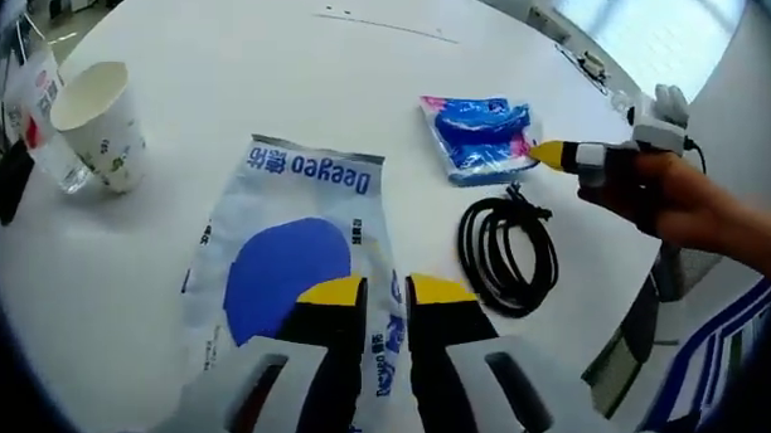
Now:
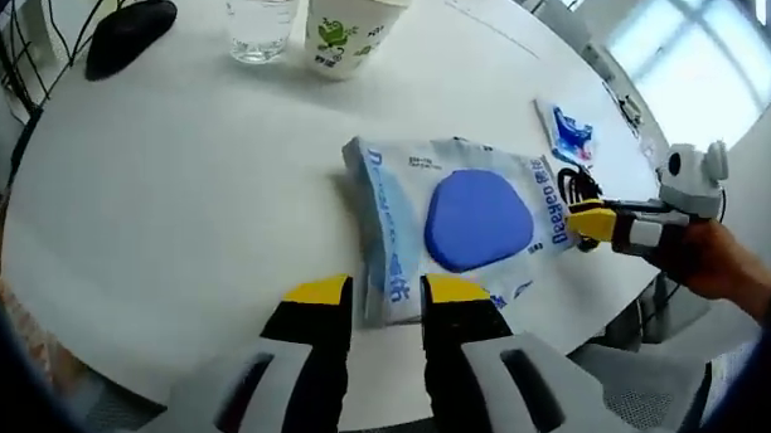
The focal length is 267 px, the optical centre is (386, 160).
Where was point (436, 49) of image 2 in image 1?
[263, 91]
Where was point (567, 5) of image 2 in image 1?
out of view
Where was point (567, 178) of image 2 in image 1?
[485, 212]
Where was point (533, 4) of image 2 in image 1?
out of view
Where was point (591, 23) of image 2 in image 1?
out of view
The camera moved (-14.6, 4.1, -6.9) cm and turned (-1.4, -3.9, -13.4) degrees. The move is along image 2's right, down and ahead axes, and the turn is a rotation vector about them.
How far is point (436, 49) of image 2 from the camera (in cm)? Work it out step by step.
Same point in image 1: (263, 91)
Lens distortion: too large to triangulate
Estimated depth ≈ 30.6 cm
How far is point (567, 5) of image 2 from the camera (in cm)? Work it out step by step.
Same point in image 1: out of view, so can't triangulate
Estimated depth ≈ 238.8 cm
